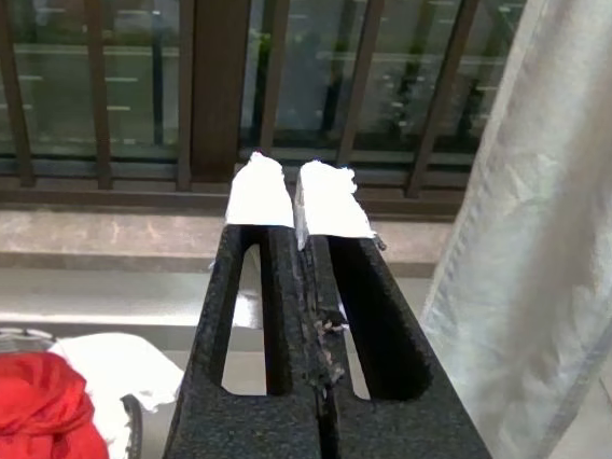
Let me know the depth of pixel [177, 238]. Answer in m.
1.142 m.
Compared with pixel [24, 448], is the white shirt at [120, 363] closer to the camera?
No.
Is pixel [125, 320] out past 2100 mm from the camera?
No.
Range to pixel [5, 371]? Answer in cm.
76.7 cm.
